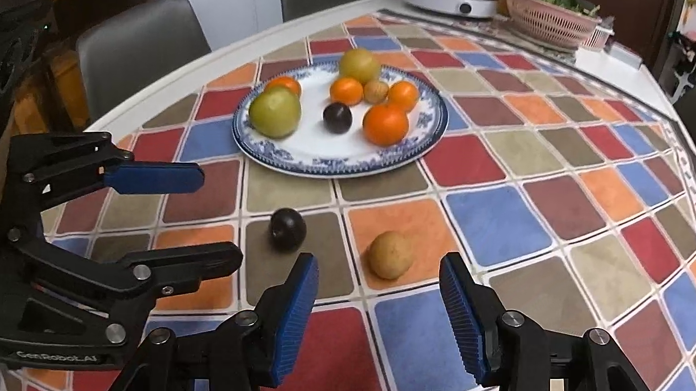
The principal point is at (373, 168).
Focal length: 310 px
Where is the dark plum located with respect to the camera? Answer as x, y, z in millimetres, with axes x right, y up, z backward.
Answer: [-55, -31, -179]
